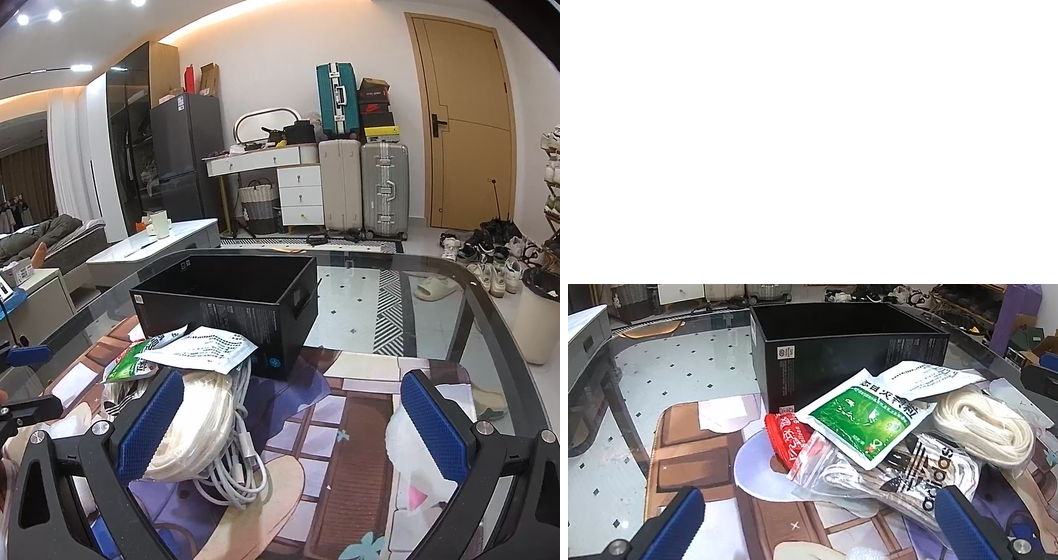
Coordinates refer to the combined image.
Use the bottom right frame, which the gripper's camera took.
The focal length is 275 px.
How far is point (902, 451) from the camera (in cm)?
16.5
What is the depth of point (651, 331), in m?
0.419
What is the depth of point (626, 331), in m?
0.400
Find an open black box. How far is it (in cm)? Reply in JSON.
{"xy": [849, 352], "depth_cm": 21.2}
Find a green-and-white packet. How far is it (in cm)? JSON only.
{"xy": [859, 419], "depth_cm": 17.5}
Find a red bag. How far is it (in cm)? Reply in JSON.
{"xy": [788, 441], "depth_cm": 18.2}
